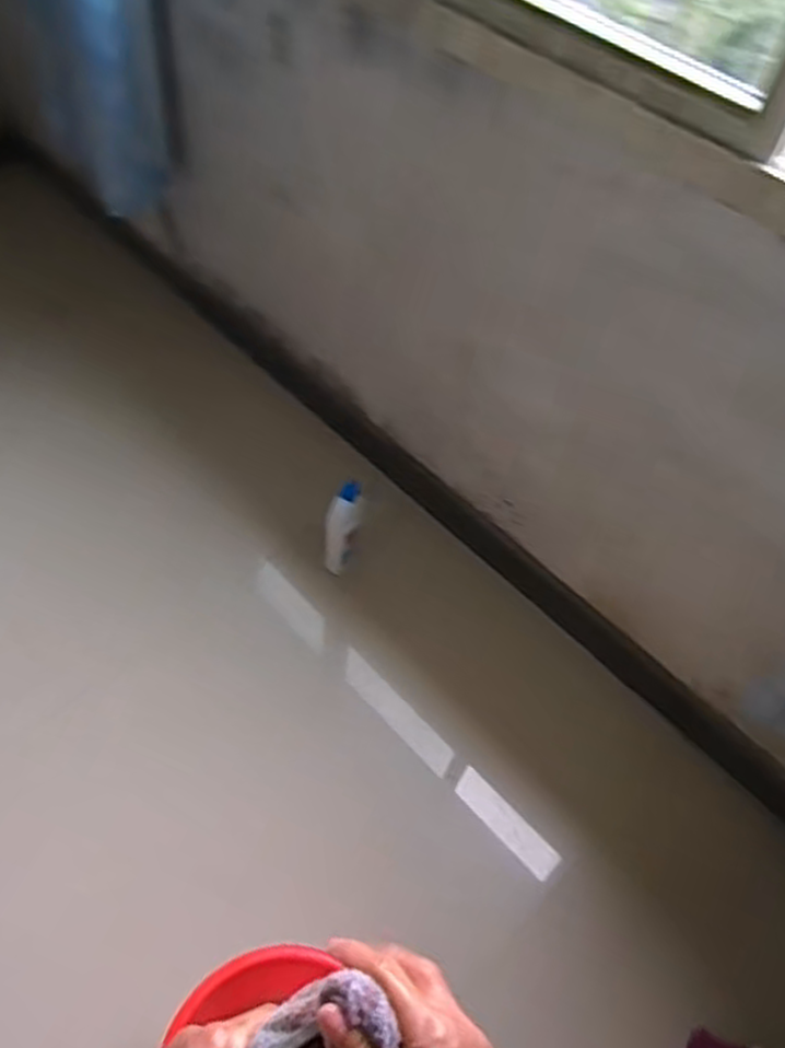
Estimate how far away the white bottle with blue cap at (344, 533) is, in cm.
150.2
